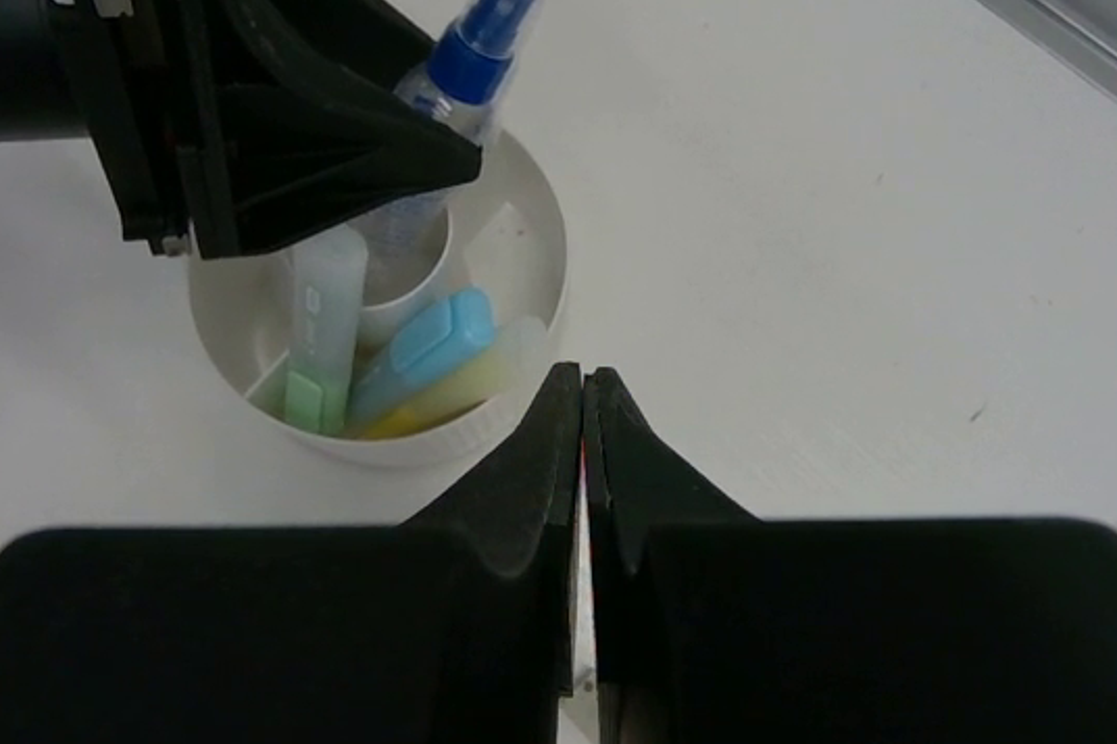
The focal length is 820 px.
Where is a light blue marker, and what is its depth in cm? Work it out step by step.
Location: (444, 336)
Edges: (397, 333), (430, 382)
Span in pixels = sqrt((430 - 397)**2 + (382 - 333)**2) = 59 px
Physical span ~ 2.1 cm
Depth = focal length * physical span / span in pixels = 820 * 2.1 / 59 = 29.2 cm
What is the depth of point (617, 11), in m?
0.477
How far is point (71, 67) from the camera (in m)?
0.169
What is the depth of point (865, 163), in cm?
44.9
